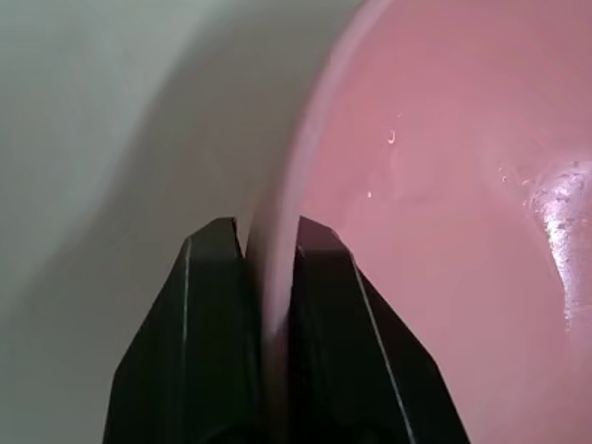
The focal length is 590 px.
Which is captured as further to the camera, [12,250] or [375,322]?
[12,250]

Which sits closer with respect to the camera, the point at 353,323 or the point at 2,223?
the point at 353,323

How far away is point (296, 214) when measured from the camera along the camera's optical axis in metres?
0.070

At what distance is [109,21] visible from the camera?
0.135 m

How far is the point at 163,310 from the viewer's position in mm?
64

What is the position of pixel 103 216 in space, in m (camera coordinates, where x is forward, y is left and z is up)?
(0.128, 0.043, 0.001)

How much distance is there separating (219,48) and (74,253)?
0.202 ft

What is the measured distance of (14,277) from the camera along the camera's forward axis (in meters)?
0.119

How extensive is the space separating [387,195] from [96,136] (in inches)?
2.60

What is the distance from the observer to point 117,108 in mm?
133

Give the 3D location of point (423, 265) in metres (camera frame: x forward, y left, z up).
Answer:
(0.133, -0.027, -0.009)

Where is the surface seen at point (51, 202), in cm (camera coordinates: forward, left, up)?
(12.4, 5.4, 0.4)

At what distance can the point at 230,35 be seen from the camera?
14.6 cm

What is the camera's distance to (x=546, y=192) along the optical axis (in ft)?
0.467

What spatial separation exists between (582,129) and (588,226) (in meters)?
0.025

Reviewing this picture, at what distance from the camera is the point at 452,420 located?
0.064 metres

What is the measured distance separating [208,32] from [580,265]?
106mm

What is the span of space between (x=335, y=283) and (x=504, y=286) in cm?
8.4

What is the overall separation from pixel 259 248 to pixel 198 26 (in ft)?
0.297

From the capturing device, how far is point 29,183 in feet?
0.404

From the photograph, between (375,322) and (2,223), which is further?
(2,223)
